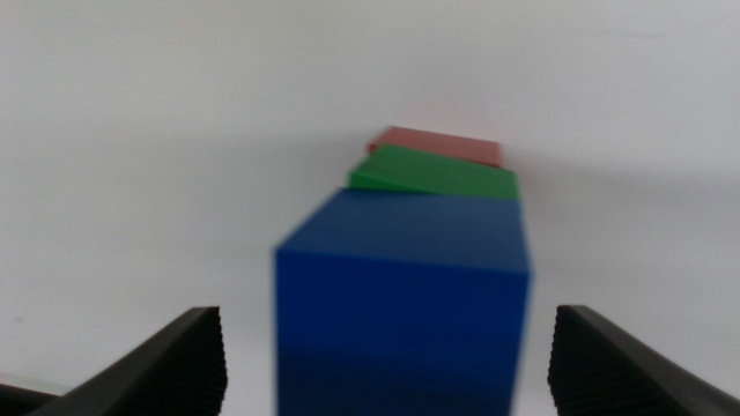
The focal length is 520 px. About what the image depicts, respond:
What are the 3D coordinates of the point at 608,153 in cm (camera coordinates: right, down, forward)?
(10.7, -2.5, 22.8)

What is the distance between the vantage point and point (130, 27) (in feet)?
0.811

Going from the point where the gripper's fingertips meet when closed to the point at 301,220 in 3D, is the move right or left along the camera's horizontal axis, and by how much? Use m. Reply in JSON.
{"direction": "left", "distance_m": 0.038}

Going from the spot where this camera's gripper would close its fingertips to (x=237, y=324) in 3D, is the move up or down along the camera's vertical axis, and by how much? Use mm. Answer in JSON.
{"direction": "down", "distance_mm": 30}

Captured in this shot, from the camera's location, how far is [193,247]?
27.5 cm

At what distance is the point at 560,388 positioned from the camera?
115 mm

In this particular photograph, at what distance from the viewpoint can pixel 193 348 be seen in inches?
4.10

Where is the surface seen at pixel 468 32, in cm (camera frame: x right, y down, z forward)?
(4.6, -7.6, 22.5)

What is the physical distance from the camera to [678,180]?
22.6cm

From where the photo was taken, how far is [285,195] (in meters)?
0.259

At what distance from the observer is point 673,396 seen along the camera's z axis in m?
0.078

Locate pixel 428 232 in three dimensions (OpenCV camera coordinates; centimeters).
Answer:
(1.7, 0.6, 13.7)

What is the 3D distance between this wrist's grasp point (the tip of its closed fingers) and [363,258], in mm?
22

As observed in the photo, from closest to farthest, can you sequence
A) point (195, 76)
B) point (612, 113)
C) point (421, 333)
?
1. point (421, 333)
2. point (612, 113)
3. point (195, 76)

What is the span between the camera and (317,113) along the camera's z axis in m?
0.245

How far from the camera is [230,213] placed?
26.6 centimetres

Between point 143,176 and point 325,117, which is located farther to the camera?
point 143,176

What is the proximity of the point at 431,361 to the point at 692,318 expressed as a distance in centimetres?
17.7

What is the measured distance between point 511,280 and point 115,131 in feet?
0.724

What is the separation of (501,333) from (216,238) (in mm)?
184

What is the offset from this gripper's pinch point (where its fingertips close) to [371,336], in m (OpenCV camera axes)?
(-0.005, -0.001, 0.009)

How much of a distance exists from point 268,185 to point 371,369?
14.7 cm

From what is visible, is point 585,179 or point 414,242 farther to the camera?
point 585,179

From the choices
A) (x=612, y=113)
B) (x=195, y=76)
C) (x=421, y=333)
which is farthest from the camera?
(x=195, y=76)

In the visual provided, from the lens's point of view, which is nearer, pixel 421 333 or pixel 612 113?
pixel 421 333

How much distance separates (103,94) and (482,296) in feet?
0.727
